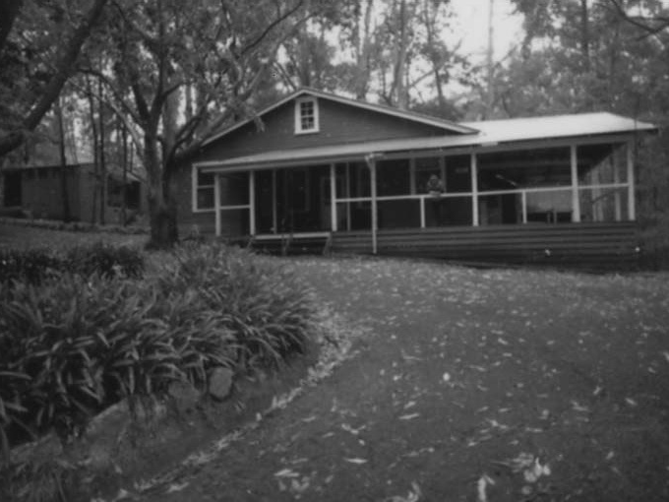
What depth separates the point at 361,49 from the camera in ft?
98.3

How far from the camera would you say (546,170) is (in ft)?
62.6

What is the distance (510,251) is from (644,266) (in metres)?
3.32

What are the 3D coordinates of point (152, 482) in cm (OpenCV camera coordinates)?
(-129, 164, 378)

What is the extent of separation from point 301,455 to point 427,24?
31.5m

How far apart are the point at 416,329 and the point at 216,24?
12.4 meters

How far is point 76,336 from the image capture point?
3.99 meters

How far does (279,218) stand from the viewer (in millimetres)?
19155

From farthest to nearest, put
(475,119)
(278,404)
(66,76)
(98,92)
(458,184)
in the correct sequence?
(475,119) > (98,92) > (458,184) > (66,76) > (278,404)

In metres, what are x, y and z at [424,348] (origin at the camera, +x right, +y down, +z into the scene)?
(1.10, 1.20, 6.56)

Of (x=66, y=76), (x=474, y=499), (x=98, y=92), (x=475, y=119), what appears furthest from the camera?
(x=475, y=119)

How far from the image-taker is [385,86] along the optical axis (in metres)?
34.8

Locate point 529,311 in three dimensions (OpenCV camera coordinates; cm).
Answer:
(291, 90, 800)

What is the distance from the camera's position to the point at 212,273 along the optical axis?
6935 millimetres

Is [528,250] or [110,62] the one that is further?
[110,62]

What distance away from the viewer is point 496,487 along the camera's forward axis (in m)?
3.59

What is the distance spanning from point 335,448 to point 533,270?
9871mm

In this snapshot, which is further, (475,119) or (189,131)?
(475,119)

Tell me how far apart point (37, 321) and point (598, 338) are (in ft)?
20.3

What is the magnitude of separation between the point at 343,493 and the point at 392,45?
102 feet

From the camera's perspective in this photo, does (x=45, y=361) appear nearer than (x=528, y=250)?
Yes

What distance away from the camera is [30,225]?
77.2ft

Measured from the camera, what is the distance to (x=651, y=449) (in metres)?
3.95
